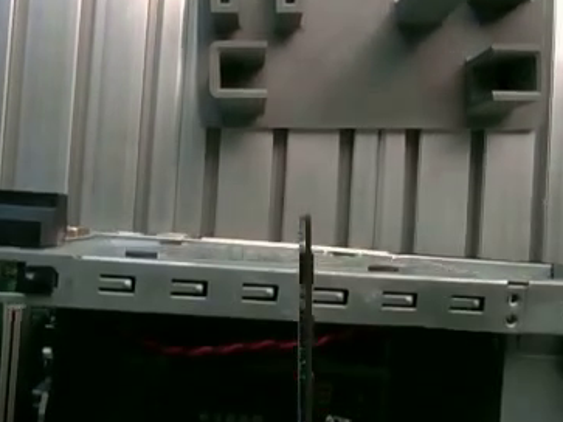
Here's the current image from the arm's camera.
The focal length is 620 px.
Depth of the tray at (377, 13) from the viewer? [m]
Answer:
About 0.361 m.
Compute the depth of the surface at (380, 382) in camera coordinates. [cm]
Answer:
35.1 cm or so.
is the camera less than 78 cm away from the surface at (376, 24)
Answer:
Yes.
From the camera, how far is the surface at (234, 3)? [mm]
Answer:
Maybe 334 mm.
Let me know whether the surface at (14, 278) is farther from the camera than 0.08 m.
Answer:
Yes.
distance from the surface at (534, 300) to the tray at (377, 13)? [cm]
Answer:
21.9 cm or so.
